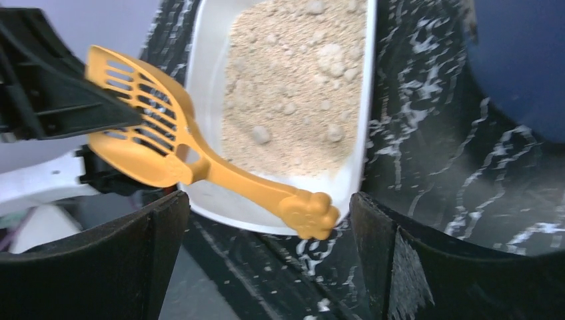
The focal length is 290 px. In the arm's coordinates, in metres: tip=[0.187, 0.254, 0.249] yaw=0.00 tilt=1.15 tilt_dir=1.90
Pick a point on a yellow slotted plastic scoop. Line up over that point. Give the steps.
Yellow slotted plastic scoop: at (144, 149)
Where the gripper would land: (323, 200)
Gap right in the picture ≈ -0.168 m
Gap up in the picture ≈ 0.052 m
Picture right, in the arm's axes = (cos(yaw), sin(yaw)) = (cos(0.00), sin(0.00)) = (1.000, 0.000)
Picture up, in the arm's axes = (-sin(yaw), cos(yaw)) = (0.000, 1.000)
Move = gap right · picture right + gap up · picture up = -0.168 · (1.000, 0.000) + 0.052 · (0.000, 1.000) = (-0.168, 0.052) m
New position = tip + move = (0.187, 0.254) + (-0.168, 0.052) = (0.019, 0.306) m
Distance to move = √((-0.168)² + 0.052²) = 0.176 m
Lined up before moving (within 0.02 m)? 0.176 ≥ 0.02, so no
